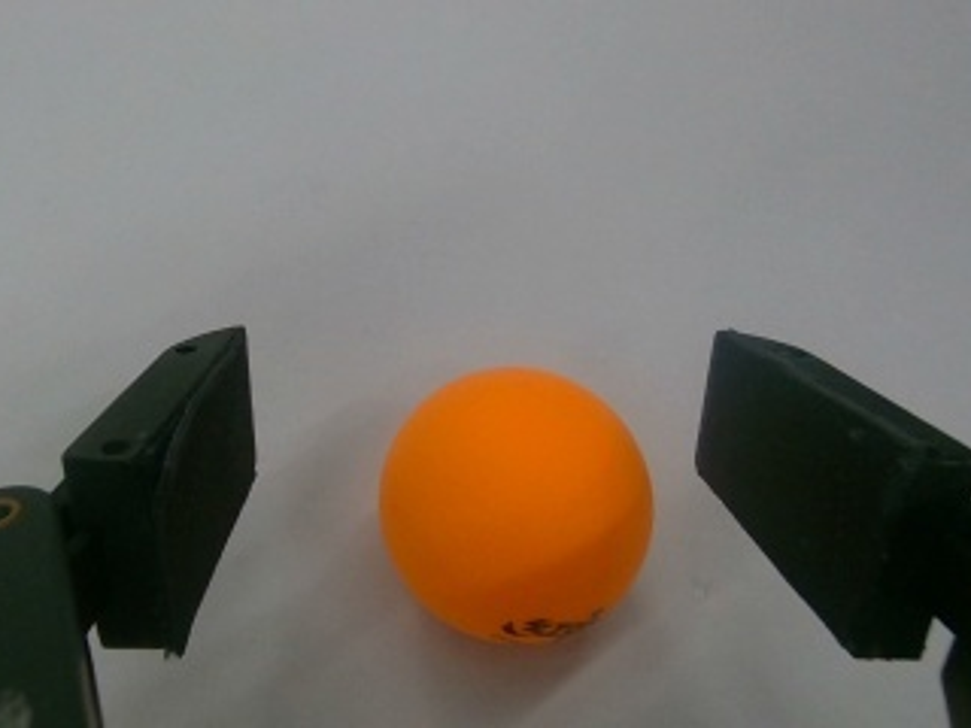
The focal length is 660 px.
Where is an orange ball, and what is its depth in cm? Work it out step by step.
Position in the image: (514, 505)
Edge pixels: (515, 368), (515, 641)
Apparent span = 641 - 368 = 273 px
True span ≈ 3.7 cm
Depth = focal length * true span / apparent span = 660 * 3.7 / 273 = 8.9 cm
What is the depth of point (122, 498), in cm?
6.4
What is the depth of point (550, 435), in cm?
8.7
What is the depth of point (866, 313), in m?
0.150
